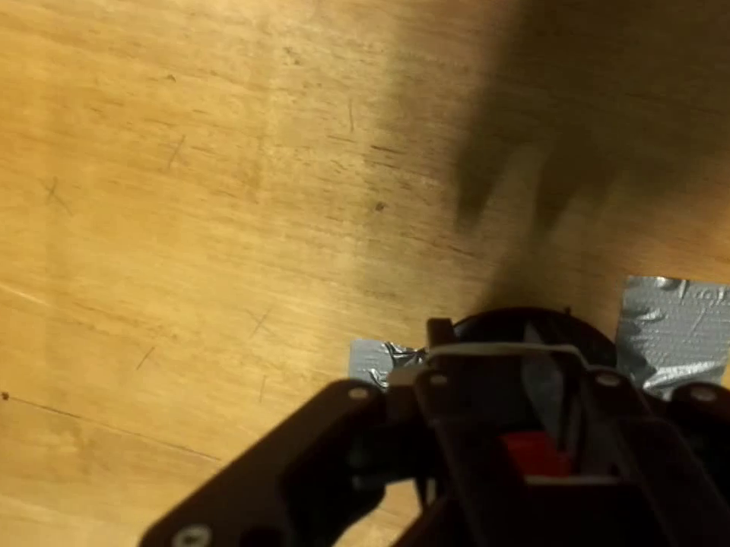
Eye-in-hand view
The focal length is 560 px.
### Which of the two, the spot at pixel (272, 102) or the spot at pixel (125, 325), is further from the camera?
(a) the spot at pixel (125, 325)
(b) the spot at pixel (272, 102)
(a)

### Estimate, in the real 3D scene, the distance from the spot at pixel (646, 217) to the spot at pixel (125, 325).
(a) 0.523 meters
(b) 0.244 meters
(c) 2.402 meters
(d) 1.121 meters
(b)

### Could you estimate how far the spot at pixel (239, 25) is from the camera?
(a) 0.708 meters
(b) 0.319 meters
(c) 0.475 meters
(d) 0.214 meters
(d)

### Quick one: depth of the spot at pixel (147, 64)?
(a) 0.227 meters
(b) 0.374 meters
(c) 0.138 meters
(a)

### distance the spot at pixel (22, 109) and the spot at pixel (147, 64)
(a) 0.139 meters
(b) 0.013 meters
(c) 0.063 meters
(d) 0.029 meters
(c)

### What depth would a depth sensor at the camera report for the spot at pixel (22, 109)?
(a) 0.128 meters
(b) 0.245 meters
(b)

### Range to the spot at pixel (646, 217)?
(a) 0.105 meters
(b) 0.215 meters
(b)

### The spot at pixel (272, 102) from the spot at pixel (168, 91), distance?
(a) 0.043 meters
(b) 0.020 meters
(a)

